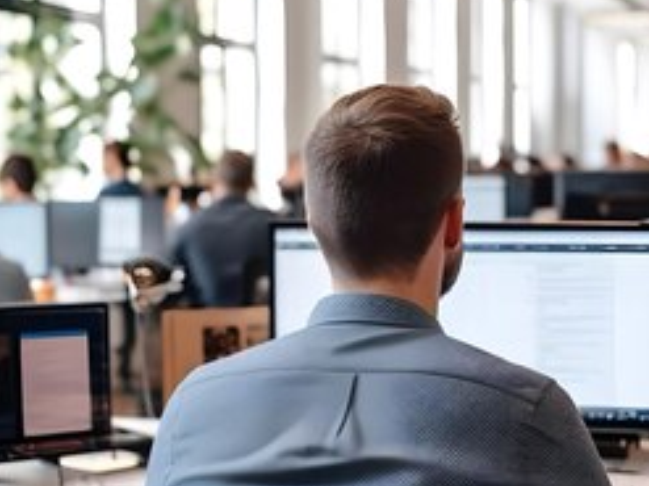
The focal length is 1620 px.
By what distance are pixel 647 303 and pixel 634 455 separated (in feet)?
1.21

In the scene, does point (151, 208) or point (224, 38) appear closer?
point (151, 208)

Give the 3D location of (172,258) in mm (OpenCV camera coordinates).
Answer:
(-697, 72, 7472)

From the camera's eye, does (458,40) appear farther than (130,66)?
Yes

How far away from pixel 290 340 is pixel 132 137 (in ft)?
26.4

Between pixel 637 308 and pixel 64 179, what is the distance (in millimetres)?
7207

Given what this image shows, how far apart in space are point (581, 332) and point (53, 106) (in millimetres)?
6797

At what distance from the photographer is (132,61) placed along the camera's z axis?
970 centimetres

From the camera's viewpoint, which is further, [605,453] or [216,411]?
[605,453]

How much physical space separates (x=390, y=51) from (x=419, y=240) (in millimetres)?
13859

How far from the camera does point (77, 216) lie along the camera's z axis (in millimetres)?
7823

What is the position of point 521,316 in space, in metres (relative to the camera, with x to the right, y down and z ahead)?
(0.35, 0.13, 2.90)

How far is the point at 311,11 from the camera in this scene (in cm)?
1350

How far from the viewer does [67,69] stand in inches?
381

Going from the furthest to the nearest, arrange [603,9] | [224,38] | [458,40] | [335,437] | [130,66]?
[603,9] > [458,40] > [224,38] > [130,66] > [335,437]

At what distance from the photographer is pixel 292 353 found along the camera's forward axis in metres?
1.67

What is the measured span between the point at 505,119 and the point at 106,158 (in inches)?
442

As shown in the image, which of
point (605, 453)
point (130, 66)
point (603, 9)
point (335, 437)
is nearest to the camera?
point (335, 437)

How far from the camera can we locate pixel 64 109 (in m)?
9.31

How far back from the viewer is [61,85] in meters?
9.38

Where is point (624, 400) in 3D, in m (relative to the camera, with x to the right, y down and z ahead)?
(0.53, 0.28, 2.86)

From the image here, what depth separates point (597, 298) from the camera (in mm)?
2856

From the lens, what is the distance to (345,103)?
178 cm
